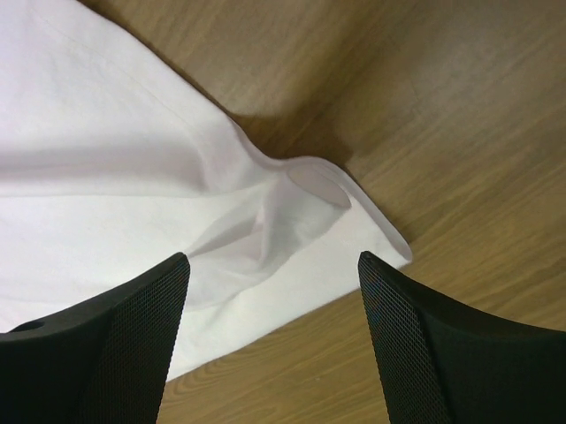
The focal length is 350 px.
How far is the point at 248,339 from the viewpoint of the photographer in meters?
0.279

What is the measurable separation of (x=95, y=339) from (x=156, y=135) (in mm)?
143

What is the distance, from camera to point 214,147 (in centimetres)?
19.0

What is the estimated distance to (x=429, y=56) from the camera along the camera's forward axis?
6.09 inches

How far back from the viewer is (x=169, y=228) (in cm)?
23.1

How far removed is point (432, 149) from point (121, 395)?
0.548 feet

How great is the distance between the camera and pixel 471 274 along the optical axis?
21.3 cm

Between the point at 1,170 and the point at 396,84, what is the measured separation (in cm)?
25.4

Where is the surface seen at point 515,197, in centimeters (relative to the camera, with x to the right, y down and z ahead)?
(12.2, -0.9, 18.2)

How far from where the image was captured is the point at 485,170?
178 millimetres

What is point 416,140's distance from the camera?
0.175 m

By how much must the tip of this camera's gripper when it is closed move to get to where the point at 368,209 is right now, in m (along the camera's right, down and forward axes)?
(0.053, -0.022, 0.049)

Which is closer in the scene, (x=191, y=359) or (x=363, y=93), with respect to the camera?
(x=363, y=93)

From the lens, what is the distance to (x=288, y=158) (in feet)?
0.629

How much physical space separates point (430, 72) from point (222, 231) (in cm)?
14.8

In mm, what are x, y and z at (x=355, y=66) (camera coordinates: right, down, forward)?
(33, -69, 162)

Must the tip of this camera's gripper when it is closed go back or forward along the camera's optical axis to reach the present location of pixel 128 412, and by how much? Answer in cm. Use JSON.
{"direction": "back", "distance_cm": 5.7}

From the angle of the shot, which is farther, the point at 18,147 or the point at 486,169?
the point at 18,147

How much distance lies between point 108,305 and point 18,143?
0.188 meters

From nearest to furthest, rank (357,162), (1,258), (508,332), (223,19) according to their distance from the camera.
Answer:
(508,332) < (223,19) < (357,162) < (1,258)

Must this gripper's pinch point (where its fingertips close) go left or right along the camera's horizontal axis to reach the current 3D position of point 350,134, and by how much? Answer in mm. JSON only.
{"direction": "right", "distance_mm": 40}

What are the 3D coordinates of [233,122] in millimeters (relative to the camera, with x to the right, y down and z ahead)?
(-27, -48, 184)

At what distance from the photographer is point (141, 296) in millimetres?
101

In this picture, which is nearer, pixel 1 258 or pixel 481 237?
pixel 481 237

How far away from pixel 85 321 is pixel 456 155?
17.4 cm

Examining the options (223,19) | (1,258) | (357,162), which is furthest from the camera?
(1,258)

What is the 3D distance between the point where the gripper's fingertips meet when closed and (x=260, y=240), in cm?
6.7
